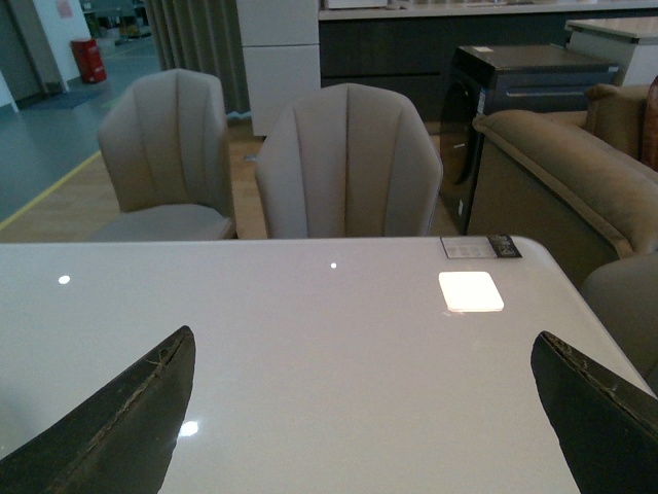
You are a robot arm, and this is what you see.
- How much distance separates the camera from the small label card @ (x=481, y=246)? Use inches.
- The range from the camera to the small label card @ (x=481, y=246) is 31.4 in.
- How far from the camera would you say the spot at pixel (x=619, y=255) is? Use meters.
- From the viewpoint of this photo, the spot at pixel (x=619, y=255) is 0.973 m away.
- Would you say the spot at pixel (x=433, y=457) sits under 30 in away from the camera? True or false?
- true
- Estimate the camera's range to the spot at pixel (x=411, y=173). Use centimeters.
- From the viewpoint of this photo, the spot at pixel (x=411, y=173) is 100.3 cm away.
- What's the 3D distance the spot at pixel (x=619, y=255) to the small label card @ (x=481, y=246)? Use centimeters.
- The spot at pixel (x=619, y=255) and the small label card @ (x=481, y=246) sit about 43.7 cm from each other.
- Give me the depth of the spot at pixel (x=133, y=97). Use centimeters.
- Along the camera's viewing axis, the spot at pixel (x=133, y=97) is 135.3 cm out.
